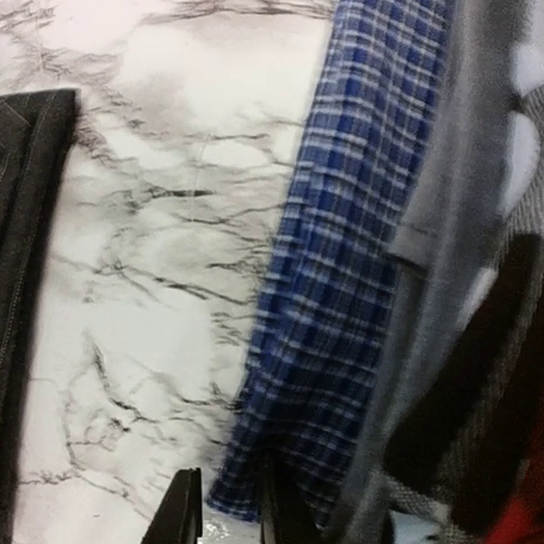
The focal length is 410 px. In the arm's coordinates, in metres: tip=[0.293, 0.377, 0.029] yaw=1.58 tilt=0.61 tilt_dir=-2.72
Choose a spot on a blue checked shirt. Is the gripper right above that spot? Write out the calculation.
Blue checked shirt: pixel (325, 300)
Spot straight below the gripper: (222, 480)
Error right in the picture ≈ 0.025 m
Error up in the picture ≈ 0.046 m
Picture right, in the arm's axes = (cos(yaw), sin(yaw)) = (cos(1.58), sin(1.58)) = (-0.009, 1.000)
Picture up, in the arm's axes = (-sin(yaw), cos(yaw)) = (-1.000, -0.009)
Move = error right × picture right + error up × picture up = 0.025 × (-0.009, 1.000) + 0.046 × (-1.000, -0.009) = (-0.046, 0.025) m
Target = tip + move = (0.293, 0.377) + (-0.046, 0.025) = (0.247, 0.402) m
Distance to move = √((-0.046)² + 0.025²) = 0.052 m
Lined up (within 0.02 m)? 0.052 ≥ 0.02, so no
